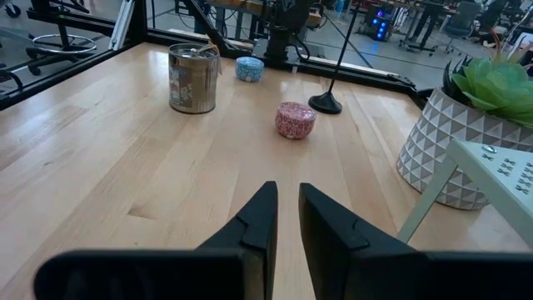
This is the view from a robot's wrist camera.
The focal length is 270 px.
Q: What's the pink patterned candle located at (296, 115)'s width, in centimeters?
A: 5.9 cm or so.
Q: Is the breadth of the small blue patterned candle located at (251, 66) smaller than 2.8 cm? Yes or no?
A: no
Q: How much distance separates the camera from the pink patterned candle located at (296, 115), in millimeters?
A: Estimated at 411 mm.
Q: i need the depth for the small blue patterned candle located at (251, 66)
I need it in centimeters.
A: About 57.3 cm from the camera.
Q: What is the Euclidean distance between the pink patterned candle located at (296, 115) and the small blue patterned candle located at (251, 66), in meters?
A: My estimate is 0.218 m.
